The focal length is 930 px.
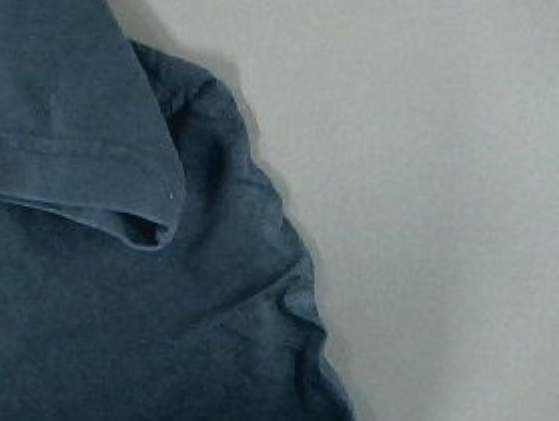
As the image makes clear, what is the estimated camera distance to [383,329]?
0.36 meters

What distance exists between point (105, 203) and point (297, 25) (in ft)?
0.34

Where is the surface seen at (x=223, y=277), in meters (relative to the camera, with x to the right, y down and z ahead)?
(-0.022, 0.027, 0.371)

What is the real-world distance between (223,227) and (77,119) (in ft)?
0.24

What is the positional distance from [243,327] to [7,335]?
0.317ft

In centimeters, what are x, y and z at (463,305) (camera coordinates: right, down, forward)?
(6.9, 3.6, 36.4)

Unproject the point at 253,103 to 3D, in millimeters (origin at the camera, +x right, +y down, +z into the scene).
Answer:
(-11, -43, 374)

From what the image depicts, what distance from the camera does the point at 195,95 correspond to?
0.37 meters

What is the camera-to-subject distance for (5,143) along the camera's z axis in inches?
14.44

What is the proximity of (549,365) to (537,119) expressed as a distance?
93 millimetres

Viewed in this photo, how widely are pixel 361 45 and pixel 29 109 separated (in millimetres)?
134

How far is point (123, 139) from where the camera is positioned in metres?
0.36

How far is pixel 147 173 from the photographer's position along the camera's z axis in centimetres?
35.9

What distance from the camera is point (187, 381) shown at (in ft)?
1.20

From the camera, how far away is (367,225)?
0.37 metres

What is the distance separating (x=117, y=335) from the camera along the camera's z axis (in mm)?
367

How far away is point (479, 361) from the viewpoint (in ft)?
1.18

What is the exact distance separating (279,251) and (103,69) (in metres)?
0.10
